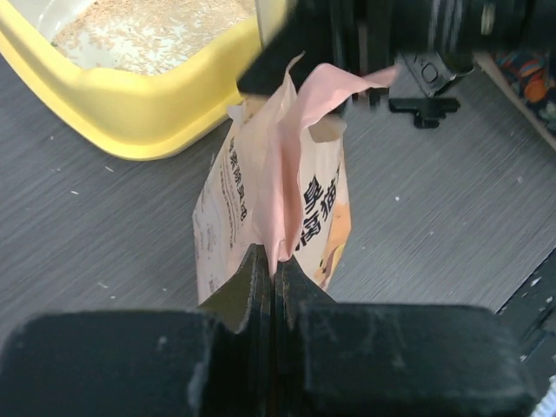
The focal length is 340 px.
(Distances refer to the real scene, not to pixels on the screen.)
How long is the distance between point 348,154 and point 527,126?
0.277 meters

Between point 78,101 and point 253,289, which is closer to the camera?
point 253,289

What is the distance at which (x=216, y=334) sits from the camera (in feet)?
0.115

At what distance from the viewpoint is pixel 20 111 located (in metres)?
0.399

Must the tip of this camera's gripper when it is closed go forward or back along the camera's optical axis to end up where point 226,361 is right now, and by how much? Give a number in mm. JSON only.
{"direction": "back", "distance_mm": 108}

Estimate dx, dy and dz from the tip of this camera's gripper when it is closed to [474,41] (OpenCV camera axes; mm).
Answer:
(96, -98, 10)

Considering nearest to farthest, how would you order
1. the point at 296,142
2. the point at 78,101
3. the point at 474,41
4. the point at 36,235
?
the point at 296,142, the point at 474,41, the point at 78,101, the point at 36,235

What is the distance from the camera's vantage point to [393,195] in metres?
0.440

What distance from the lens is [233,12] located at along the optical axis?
45.6cm

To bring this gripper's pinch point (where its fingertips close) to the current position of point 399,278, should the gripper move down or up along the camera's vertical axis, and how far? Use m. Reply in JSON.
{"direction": "down", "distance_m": 0.066}

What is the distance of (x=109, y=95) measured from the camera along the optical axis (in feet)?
0.875

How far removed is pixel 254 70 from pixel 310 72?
0.126 ft

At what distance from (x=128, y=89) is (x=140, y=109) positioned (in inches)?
0.73

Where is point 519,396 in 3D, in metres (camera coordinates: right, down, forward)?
(0.021, 0.016, 0.029)

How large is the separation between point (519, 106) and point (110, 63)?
561mm

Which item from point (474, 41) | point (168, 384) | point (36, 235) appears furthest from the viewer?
point (36, 235)

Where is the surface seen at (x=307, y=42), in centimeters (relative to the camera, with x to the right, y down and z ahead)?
(1.6, -9.5, 19.1)

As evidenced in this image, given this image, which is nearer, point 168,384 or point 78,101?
point 168,384

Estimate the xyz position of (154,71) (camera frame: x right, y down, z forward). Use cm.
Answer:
(-15.7, -17.5, 42.7)

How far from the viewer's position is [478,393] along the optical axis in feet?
0.097

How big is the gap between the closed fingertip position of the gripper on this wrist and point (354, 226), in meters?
0.294

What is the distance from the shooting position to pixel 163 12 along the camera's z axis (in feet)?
1.456

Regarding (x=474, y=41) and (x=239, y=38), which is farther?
(x=239, y=38)

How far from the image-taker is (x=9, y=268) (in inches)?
14.41

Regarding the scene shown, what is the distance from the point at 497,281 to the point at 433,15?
1.297ft

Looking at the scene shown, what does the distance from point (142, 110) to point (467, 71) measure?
399mm

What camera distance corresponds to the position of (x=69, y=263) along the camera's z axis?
375 mm
